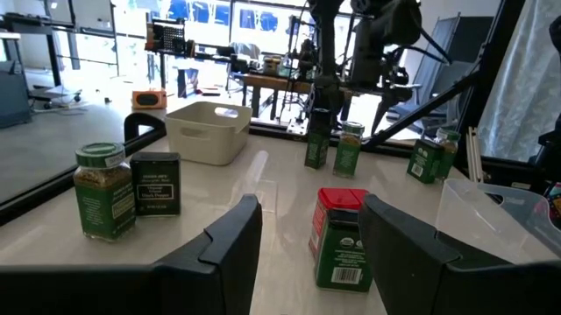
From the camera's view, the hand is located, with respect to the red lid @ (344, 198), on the left.
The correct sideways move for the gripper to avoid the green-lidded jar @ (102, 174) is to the right.
